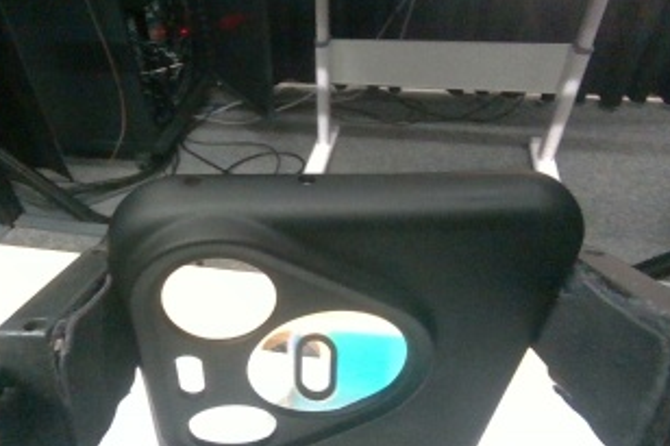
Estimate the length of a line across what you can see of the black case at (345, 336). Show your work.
Physical size: about 7.2 cm
Edges: (138, 338), (537, 335)
Size in the image = sqrt((537 - 138)^2 + (338 - 335)^2) = 399 px
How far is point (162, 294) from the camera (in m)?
0.077
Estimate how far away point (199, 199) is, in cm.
7.3
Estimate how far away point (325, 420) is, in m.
0.092
